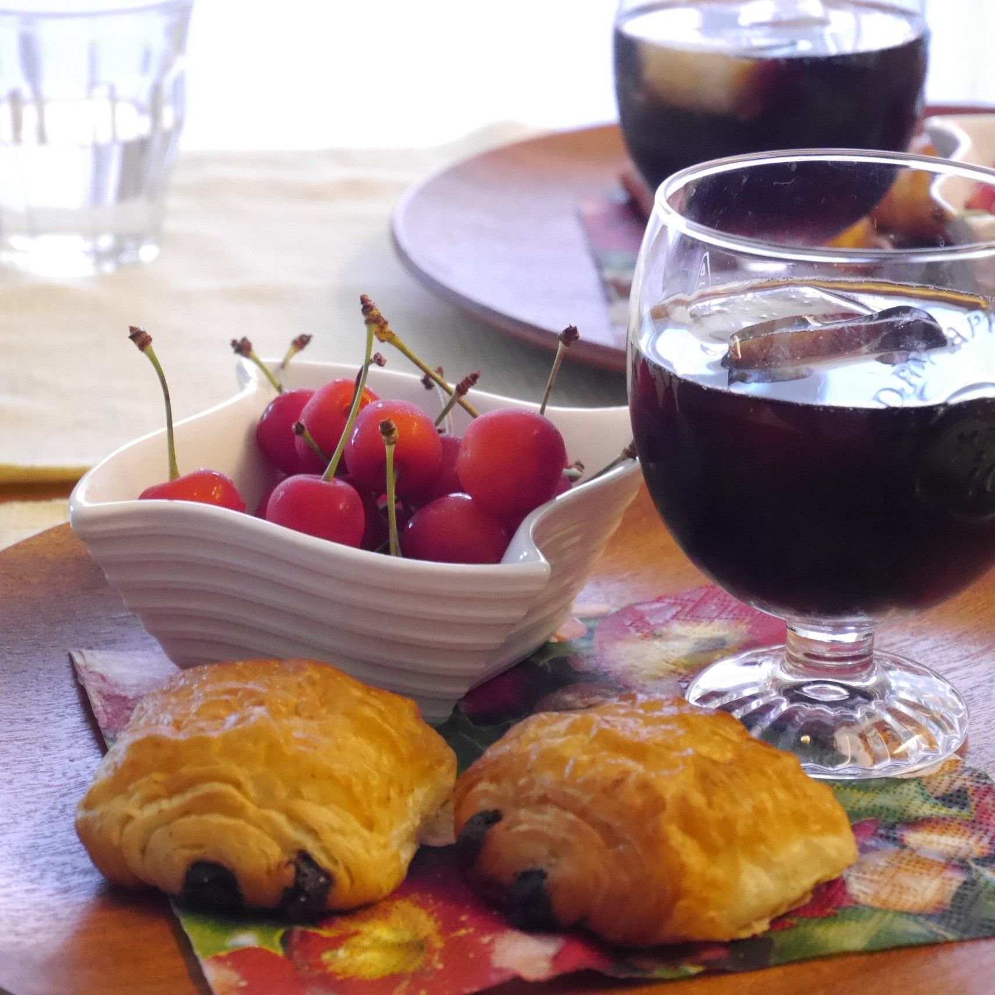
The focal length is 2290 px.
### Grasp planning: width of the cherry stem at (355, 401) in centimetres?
0.2 centimetres

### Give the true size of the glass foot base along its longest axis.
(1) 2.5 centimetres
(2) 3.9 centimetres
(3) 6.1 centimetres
(3) 6.1 centimetres

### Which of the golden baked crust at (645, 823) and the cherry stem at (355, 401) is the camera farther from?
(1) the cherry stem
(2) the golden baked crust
(1) the cherry stem

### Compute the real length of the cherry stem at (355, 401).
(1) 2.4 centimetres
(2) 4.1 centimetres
(2) 4.1 centimetres

